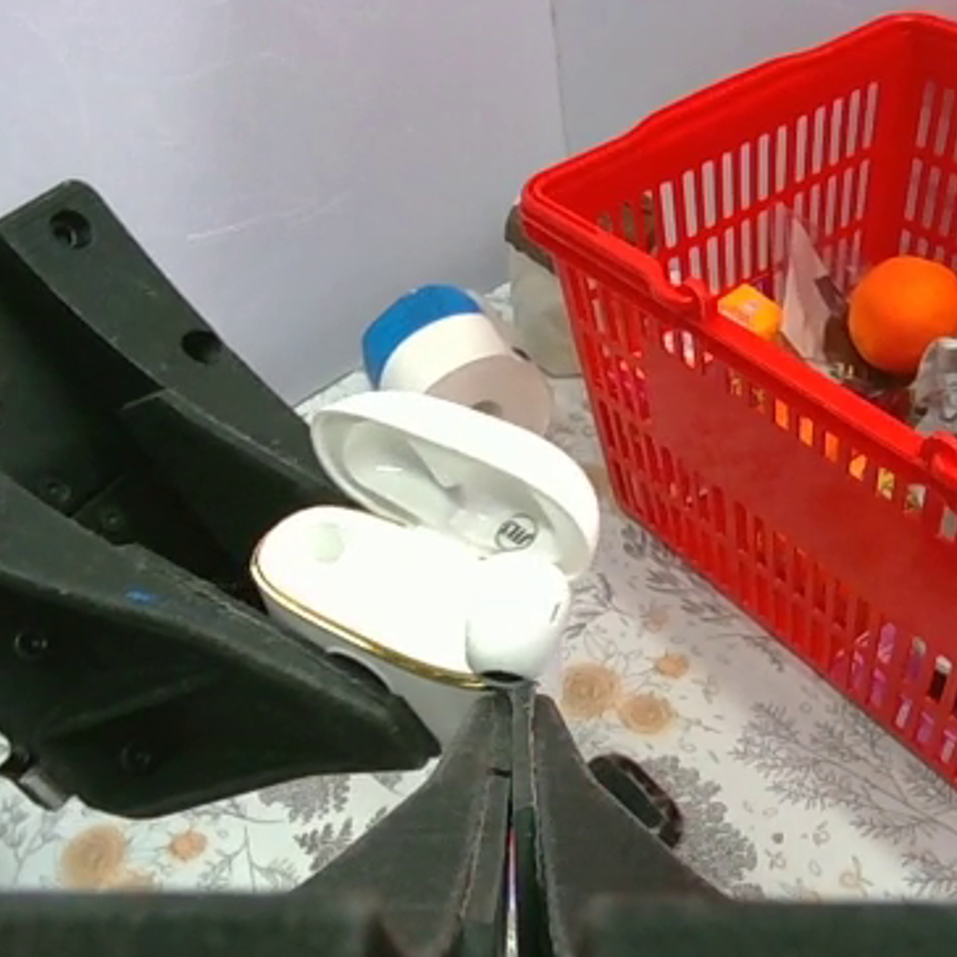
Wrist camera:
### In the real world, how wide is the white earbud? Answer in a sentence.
The real width of the white earbud is roughly 1.5 centimetres.

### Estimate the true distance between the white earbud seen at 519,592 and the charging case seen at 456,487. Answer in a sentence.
distance from the white earbud seen at 519,592 to the charging case seen at 456,487 is roughly 2.5 centimetres

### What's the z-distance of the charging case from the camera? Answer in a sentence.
The camera sees the charging case at a depth of 16.3 centimetres.

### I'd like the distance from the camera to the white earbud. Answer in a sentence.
The camera sees the white earbud at a depth of 14.8 centimetres.

